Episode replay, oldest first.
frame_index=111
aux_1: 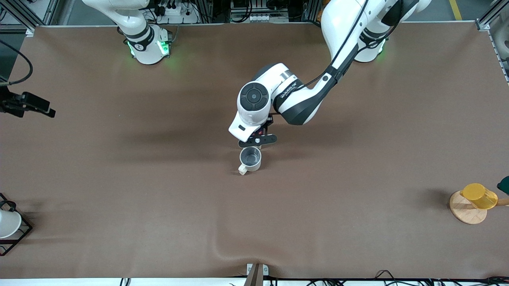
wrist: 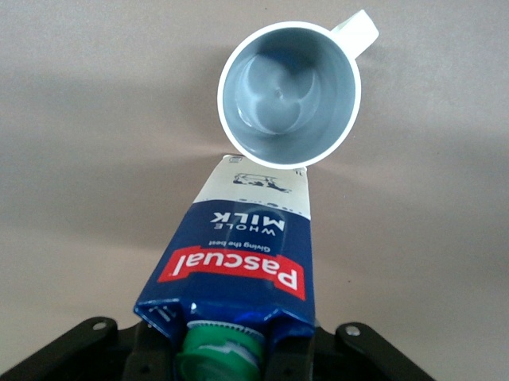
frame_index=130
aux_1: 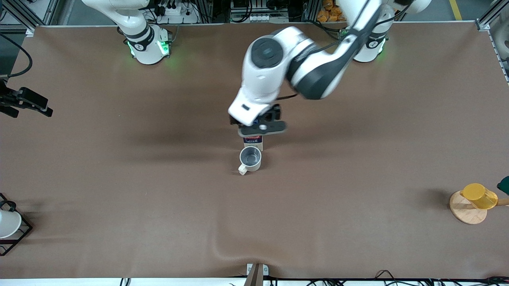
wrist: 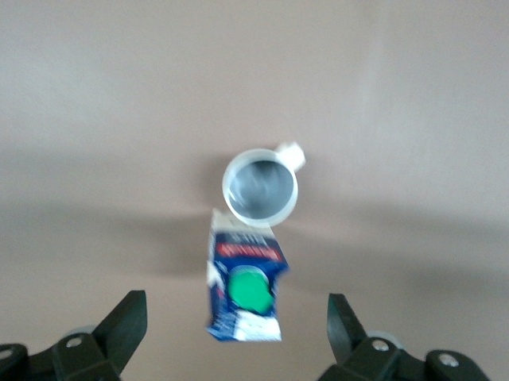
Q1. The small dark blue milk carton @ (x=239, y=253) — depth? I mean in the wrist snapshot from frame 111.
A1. 0.123 meters.

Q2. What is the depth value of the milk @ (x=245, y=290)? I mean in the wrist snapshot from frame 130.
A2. 0.259 meters.

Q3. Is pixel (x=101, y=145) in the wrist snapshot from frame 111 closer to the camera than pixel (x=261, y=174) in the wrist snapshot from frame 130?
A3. Yes.

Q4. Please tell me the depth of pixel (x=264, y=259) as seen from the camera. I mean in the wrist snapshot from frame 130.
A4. 0.277 meters.

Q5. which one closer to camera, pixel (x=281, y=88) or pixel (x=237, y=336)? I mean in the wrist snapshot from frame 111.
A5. Pixel (x=237, y=336).

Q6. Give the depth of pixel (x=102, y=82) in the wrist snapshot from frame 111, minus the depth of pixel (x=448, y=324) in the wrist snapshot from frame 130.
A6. -0.244 meters.

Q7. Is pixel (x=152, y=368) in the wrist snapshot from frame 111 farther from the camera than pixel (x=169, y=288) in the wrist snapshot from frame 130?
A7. No.

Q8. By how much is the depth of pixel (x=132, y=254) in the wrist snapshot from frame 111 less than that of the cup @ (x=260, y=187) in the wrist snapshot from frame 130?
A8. 0.115 meters.

